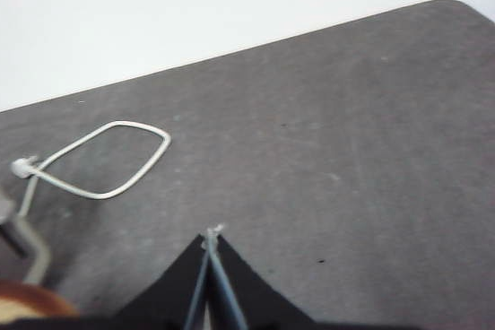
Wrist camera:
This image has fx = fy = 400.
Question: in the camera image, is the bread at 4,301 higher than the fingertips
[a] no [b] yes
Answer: a

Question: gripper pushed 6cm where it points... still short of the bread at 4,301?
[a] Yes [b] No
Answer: a

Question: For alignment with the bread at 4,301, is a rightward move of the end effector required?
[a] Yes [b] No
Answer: b

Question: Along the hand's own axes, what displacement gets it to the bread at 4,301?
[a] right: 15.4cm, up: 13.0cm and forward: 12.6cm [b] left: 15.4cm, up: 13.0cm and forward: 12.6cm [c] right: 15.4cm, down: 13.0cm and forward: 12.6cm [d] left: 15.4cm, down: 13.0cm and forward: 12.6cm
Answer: d

